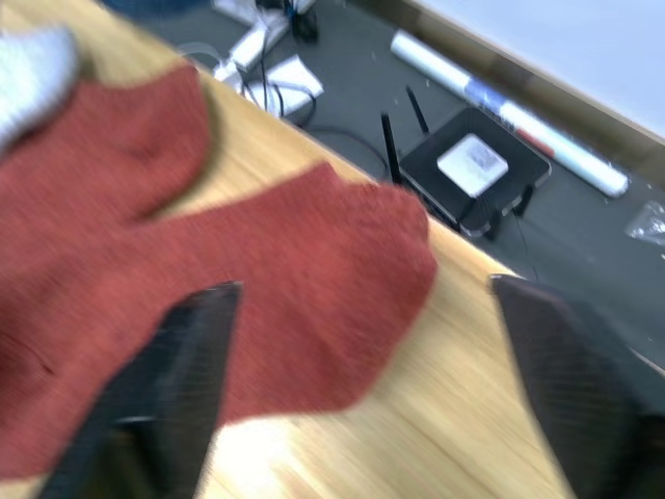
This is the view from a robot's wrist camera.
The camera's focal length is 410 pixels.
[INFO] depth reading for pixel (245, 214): 157 millimeters
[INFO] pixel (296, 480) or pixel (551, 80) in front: pixel (296, 480)
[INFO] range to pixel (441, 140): 886 millimeters
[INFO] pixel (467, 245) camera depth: 153 millimeters
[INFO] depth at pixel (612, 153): 861 millimeters
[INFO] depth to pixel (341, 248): 147 millimeters
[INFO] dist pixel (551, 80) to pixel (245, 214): 922 millimeters
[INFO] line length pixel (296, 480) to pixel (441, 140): 852 millimeters
